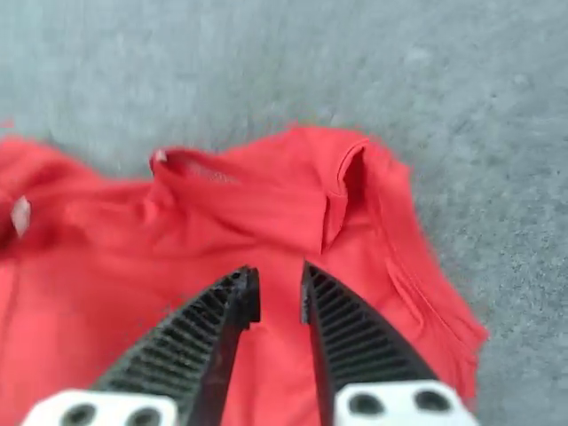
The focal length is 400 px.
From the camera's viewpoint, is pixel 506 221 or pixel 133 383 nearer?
pixel 133 383

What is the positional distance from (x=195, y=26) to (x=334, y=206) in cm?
14.8

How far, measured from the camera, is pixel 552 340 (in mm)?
261

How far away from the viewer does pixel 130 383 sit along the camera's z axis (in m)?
0.081

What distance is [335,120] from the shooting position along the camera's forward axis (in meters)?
0.259

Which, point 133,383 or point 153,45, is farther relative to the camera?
point 153,45

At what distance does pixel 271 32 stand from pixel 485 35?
13.6 centimetres

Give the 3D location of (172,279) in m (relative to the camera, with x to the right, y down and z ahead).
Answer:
(-0.062, 0.042, 0.236)

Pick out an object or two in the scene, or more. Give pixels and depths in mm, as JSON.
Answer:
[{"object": "collar", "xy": [192, 166], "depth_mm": 232}]

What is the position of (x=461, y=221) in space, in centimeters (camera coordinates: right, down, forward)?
(11.7, 0.8, 26.0)

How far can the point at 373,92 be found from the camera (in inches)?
10.18

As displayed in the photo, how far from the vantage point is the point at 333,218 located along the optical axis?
0.742ft

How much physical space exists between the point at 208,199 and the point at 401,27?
164mm

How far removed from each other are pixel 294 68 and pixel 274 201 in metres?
0.093

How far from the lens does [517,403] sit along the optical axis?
0.262 m

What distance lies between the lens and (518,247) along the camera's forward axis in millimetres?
260

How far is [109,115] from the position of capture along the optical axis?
261mm
